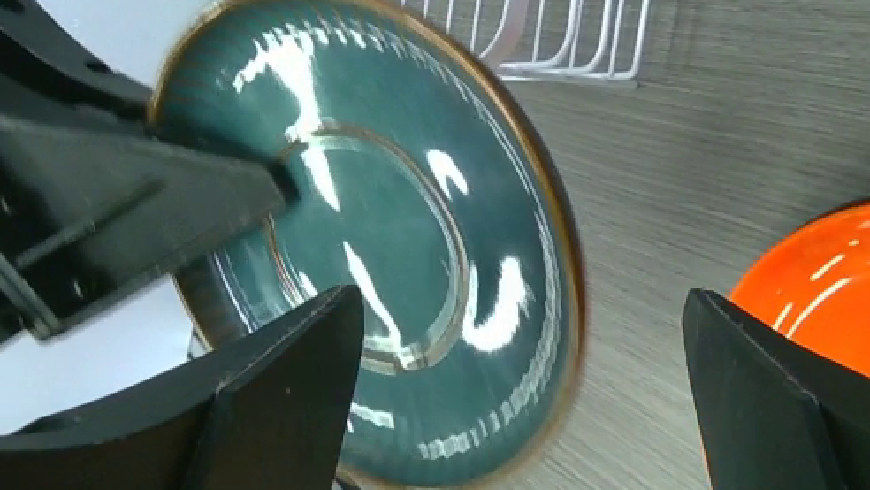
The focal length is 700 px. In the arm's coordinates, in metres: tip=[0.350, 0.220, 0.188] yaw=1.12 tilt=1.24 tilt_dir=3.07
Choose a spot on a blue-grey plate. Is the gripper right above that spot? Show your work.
Blue-grey plate: pixel (434, 207)
Spot straight below the gripper: (536, 301)
Error right in the image ≈ -0.023 m
Error up in the image ≈ 0.023 m
Image right, in the arm's axes = (cos(yaw), sin(yaw)) = (cos(1.12), sin(1.12)) = (0.436, 0.900)
Image up, in the arm's axes = (-sin(yaw), cos(yaw)) = (-0.900, 0.436)
Move = error right × image right + error up × image up = -0.023 × (0.436, 0.900) + 0.023 × (-0.900, 0.436) = (-0.031, -0.011) m
New position = tip + move = (0.350, 0.220) + (-0.031, -0.011) = (0.319, 0.209) m
Length of the move = √((-0.031)² + (-0.011)²) = 0.033 m
Lined up (within 0.02 m)? 0.033 ≥ 0.02, so no
